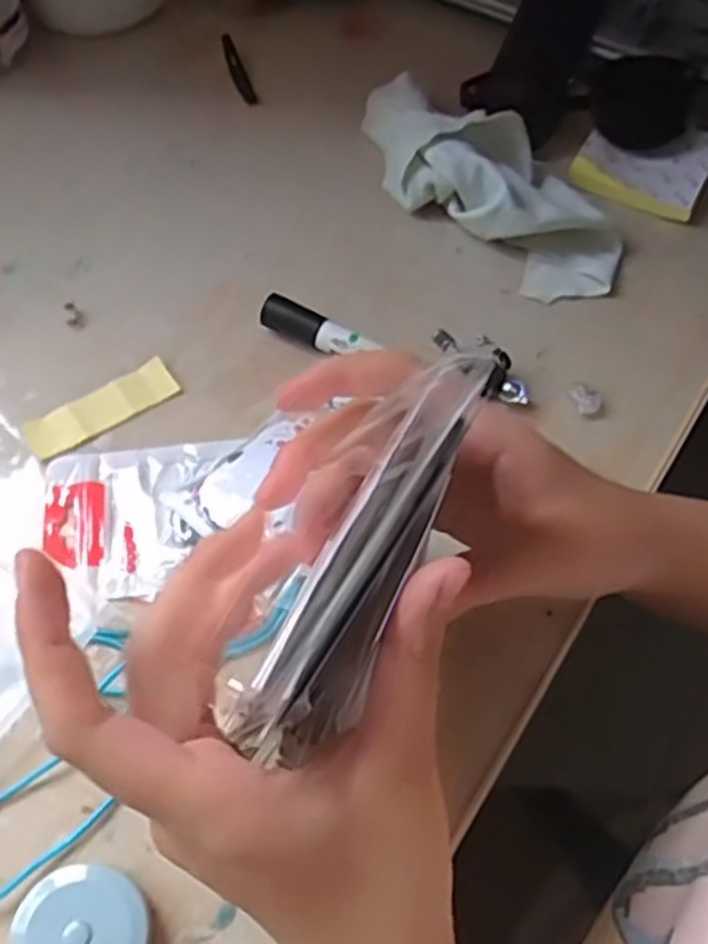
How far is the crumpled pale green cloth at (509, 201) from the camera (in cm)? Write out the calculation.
Edges: (367, 100), (616, 280)
Physical size ≈ 18.2 cm
Size in the image = √((616 - 367)² + (280 - 100)²) = 307 px
Focal length ≈ 800 px
Distance from the camera = focal length · physical size / size in the image = 800 · 18.2 / 307 = 47.4 cm
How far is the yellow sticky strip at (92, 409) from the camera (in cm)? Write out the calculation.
Edges: (29, 448), (172, 373)
Physical size ≈ 8.3 cm
Size in the image = √((172 - 29)² + (448 - 373)²) = 161 px
Distance from the camera = focal length · physical size / size in the image = 800 · 8.3 / 161 = 41.2 cm
